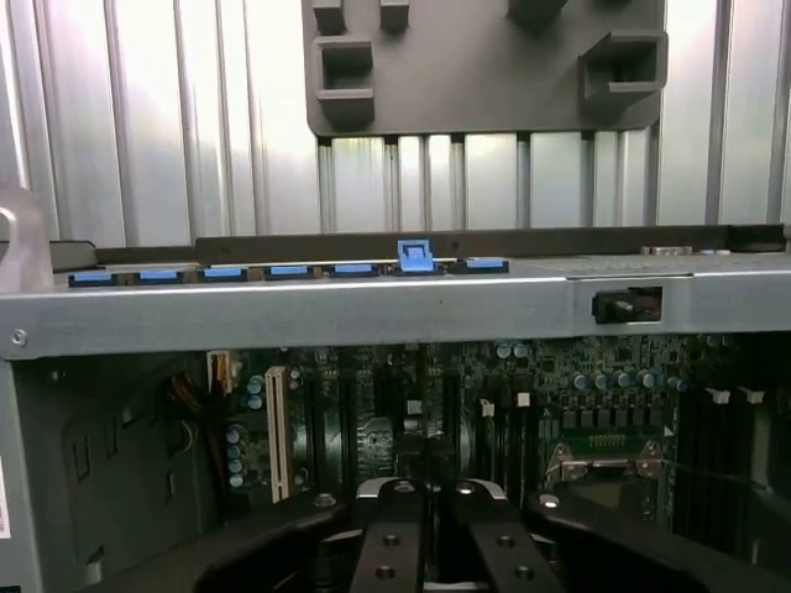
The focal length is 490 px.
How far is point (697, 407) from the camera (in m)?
0.292
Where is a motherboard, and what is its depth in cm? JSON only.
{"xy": [577, 414], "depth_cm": 29.1}
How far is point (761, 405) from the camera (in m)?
0.288
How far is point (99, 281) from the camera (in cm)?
15.1
